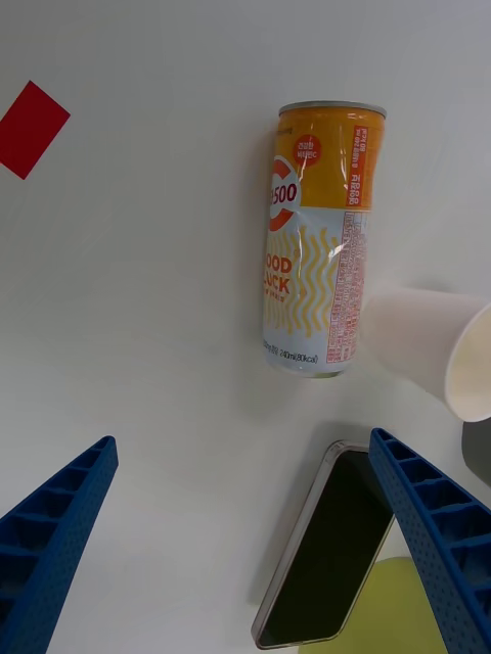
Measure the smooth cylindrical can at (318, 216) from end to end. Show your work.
Actual size ≈ 12.6 cm
Edge pixels: (298, 371), (333, 102)
Apparent size = sqrt((333 - 298)^2 + (371 - 102)^2) = 271 px
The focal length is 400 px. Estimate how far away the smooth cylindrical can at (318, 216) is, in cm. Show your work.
Depth = focal length * actual size / apparent size = 400 * 12.6 / 271 = 18.6 cm
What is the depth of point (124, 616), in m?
0.268
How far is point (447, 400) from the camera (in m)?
0.210
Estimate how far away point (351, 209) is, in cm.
18.6
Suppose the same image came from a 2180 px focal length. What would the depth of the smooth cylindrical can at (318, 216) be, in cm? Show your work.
Depth = focal length * actual size / apparent size = 2180 * 12.6 / 271 = 101.4 cm
